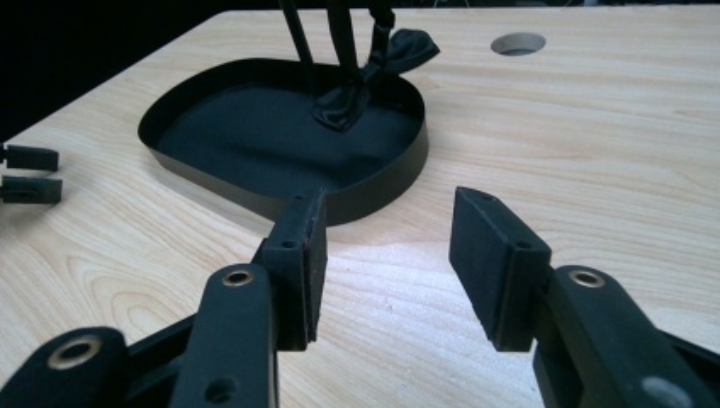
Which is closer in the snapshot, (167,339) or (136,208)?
(167,339)

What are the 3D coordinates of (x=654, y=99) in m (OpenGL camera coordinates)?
(0.211, 0.074, -0.261)

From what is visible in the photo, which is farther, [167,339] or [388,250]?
[388,250]

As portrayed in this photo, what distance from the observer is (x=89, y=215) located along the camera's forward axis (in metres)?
0.321

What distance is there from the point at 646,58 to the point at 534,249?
32.6cm

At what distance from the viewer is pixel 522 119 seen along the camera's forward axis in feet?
0.913

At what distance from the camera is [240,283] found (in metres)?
0.068

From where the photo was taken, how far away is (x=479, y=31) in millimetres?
392

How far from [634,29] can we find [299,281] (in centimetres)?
40.2

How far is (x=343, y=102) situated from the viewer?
256 mm

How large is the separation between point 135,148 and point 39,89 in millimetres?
596

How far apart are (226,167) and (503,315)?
0.288 metres

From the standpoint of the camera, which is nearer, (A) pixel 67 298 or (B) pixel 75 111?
(A) pixel 67 298

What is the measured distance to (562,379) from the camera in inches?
2.53

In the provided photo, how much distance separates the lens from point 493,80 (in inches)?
12.70

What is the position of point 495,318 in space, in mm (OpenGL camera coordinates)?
(29, -25, -79)

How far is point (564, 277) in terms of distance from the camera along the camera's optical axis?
6.8cm

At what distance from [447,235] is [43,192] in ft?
1.170

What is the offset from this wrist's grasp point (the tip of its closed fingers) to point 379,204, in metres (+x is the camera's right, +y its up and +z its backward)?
(0.004, 0.006, -0.131)

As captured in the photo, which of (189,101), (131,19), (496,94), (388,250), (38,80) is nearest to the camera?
(388,250)

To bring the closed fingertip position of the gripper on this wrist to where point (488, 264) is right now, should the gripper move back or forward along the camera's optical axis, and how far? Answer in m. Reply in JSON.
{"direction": "back", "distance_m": 0.031}

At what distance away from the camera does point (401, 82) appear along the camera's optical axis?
298 millimetres

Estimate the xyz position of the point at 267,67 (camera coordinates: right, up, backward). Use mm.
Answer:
(-99, 147, -396)

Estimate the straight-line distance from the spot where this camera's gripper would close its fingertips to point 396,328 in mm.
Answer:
96

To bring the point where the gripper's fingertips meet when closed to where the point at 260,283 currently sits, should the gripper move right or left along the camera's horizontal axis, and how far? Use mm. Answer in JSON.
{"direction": "left", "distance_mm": 27}

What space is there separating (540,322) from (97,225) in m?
0.348

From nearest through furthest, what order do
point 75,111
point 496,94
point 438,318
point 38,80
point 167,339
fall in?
point 167,339, point 438,318, point 496,94, point 75,111, point 38,80
